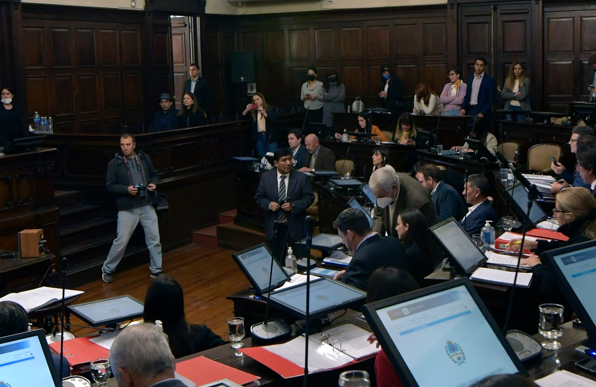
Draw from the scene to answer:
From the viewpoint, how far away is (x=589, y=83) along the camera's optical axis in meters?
11.3

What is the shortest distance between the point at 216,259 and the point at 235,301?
16.3 ft

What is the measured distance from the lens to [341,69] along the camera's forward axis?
1357cm

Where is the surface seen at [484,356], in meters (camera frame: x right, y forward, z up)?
(0.53, 2.36, -0.46)

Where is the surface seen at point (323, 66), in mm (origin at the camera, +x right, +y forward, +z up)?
(424, 13753, 2103)

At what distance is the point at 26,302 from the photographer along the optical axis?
479 centimetres

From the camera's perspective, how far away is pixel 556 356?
276cm

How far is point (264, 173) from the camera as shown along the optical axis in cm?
868

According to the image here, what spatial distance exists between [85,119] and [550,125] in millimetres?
6163

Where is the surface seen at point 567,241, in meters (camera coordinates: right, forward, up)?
(1.48, 4.52, -0.26)

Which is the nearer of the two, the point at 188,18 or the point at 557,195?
the point at 557,195

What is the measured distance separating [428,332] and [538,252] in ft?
7.14

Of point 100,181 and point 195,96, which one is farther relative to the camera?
point 195,96

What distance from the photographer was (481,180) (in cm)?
546

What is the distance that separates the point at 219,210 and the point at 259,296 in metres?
6.85

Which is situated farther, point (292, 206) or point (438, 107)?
point (438, 107)

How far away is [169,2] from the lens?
41.5ft

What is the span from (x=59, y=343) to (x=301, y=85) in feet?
33.7

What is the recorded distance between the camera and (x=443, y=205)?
5.84 m

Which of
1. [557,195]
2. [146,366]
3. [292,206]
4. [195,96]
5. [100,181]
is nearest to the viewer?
[146,366]

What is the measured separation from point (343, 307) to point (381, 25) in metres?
10.2

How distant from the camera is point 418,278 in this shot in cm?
453

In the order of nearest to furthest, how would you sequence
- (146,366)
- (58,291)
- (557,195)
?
(146,366)
(557,195)
(58,291)
